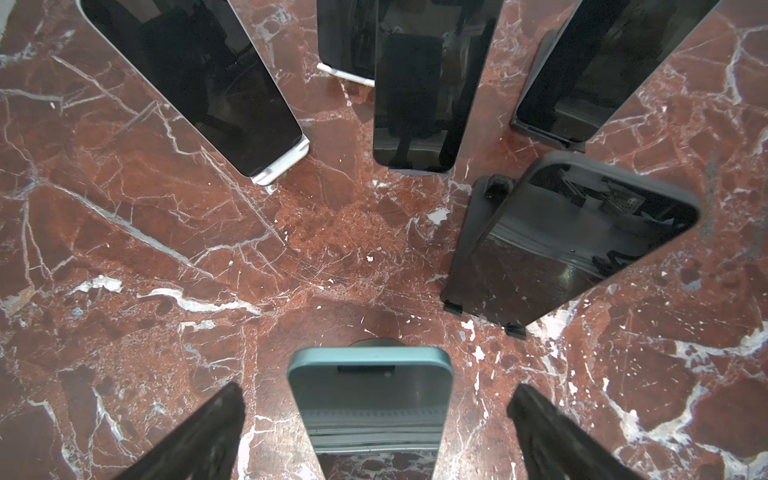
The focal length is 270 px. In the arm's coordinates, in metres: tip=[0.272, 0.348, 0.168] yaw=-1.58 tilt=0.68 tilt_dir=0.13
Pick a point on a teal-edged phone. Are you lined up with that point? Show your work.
Teal-edged phone: pixel (371, 399)
Where the gripper would land if lowered straight down: (375, 381)
Error right in the image ~ -0.003 m
Error up in the image ~ -0.010 m
Image right, in the arm's axes = (cos(yaw), sin(yaw)) = (cos(-1.58), sin(-1.58)) = (-0.009, -1.000)
Image up, in the arm's axes = (-sin(yaw), cos(yaw)) = (1.000, -0.009)
Move = error right * image right + error up * image up = -0.003 * (-0.009, -1.000) + (-0.010) * (1.000, -0.009) = (-0.010, 0.003) m
Target = tip + move = (0.272, 0.348) + (-0.010, 0.003) = (0.262, 0.351) m
Length of the move = sqrt((-0.010)**2 + 0.003**2) = 0.010 m
Lined up (within 0.02 m)? 0.010 < 0.02, so yes
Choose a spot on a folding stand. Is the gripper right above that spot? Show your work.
Folding stand: pixel (573, 237)
Where the gripper would land if lowered straight down: (375, 381)
Error right in the image ~ 0.099 m
Error up in the image ~ 0.060 m
Image right, in the arm's axes = (cos(yaw), sin(yaw)) = (cos(-1.58), sin(-1.58)) = (-0.009, -1.000)
Image up, in the arm's axes = (-sin(yaw), cos(yaw)) = (1.000, -0.009)
Move = error right * image right + error up * image up = 0.099 * (-0.009, -1.000) + 0.060 * (1.000, -0.009) = (0.059, -0.100) m
Target = tip + move = (0.272, 0.348) + (0.059, -0.100) = (0.331, 0.248) m
Length of the move = sqrt(0.059**2 + (-0.100)**2) = 0.116 m
Lined up (within 0.02 m)? 0.116 >= 0.02, so no
